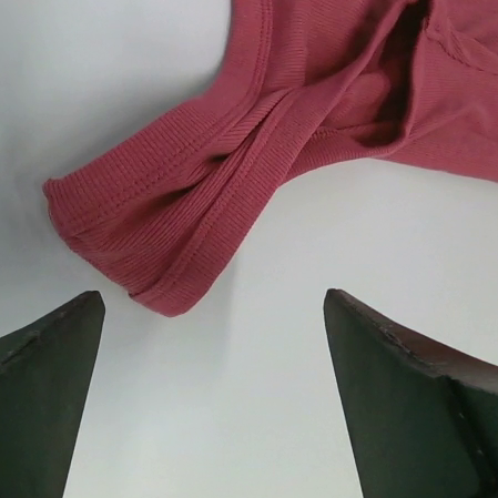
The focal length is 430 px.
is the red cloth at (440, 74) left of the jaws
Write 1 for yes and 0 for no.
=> 0
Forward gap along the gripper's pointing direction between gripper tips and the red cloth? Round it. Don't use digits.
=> sixteen centimetres
